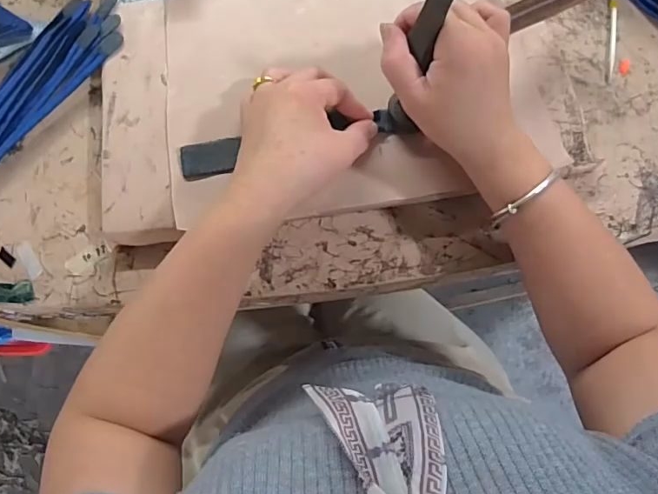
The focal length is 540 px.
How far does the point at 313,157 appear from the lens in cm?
33.9

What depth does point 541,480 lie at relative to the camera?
0.756ft

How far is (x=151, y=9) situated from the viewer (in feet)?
1.372

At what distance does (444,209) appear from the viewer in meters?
0.417

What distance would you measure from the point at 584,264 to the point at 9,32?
1.674 feet

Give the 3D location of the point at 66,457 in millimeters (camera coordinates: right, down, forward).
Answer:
(-155, 136, 283)

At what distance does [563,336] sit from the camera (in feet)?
1.170

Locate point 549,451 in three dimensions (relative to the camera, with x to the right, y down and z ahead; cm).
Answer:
(11.2, 11.0, 24.7)

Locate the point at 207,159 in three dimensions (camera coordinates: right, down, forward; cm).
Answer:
(-9.1, -6.4, 39.2)

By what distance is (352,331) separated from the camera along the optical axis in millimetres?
600

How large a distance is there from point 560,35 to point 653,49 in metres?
0.114

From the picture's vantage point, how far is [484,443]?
0.261 meters

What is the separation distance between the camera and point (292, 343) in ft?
1.963

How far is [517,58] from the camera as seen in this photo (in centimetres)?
41.8
